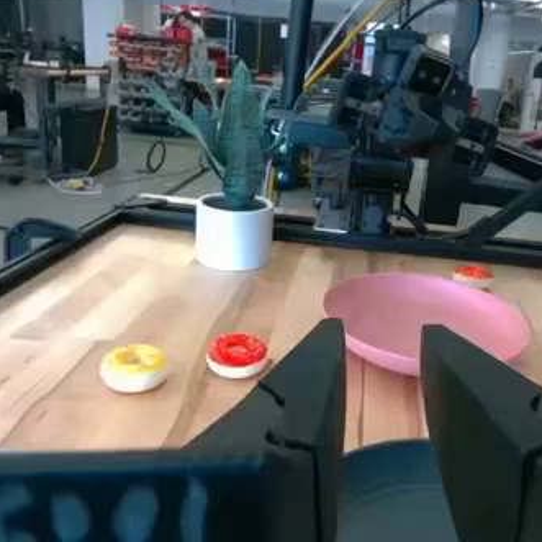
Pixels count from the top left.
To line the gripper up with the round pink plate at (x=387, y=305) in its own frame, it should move 3.0 cm to the right and 15.5 cm down.
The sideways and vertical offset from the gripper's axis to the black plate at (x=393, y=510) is 1.6 cm to the right and 16.6 cm down.
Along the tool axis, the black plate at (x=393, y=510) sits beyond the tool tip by 11.7 cm.
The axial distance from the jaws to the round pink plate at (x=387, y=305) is 34.3 cm.
